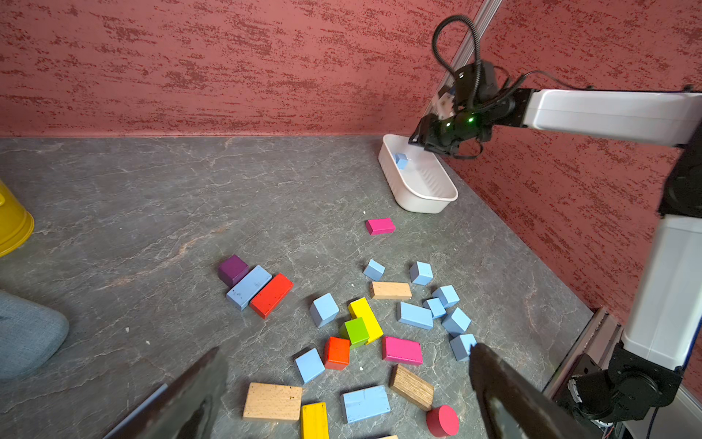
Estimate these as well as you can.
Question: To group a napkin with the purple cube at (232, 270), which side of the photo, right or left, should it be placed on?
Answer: Left

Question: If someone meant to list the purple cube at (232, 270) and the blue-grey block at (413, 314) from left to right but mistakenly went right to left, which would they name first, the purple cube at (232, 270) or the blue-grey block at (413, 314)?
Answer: The blue-grey block

